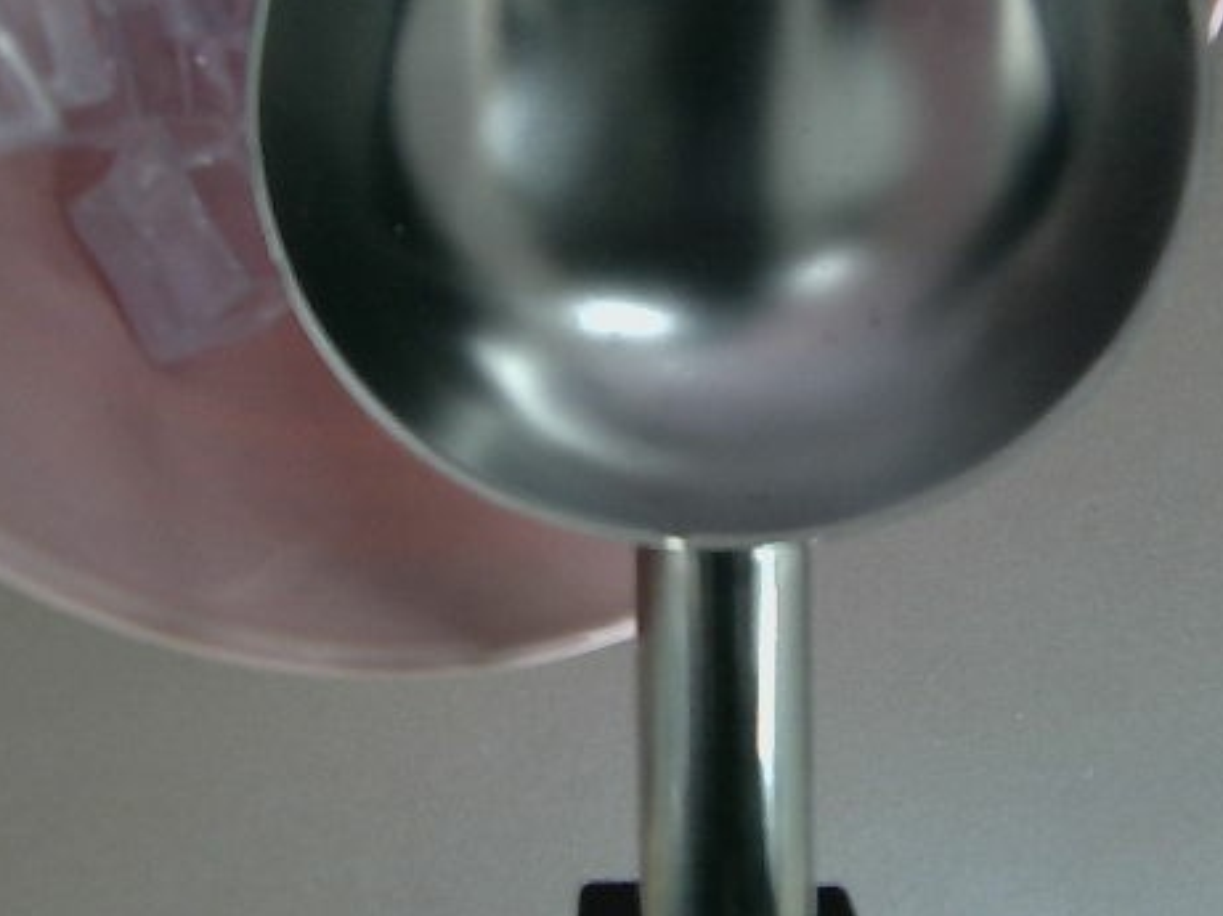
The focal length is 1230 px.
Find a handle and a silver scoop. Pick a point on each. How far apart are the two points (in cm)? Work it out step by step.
Handle: at (725, 611), depth ≈ 11.4 cm
Silver scoop: at (707, 200), depth ≈ 13.9 cm
Difference in the image plane ≈ 4.0 cm
Depth difference = 13.9 - 11.4 = 2.5 cm
Total distance = √(difference in the image plane² + depth difference²) = √(4.0² + 2.5²) = 4.7 cm
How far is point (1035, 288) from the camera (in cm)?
12.7
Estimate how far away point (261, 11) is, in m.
0.133
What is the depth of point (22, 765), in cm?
23.4
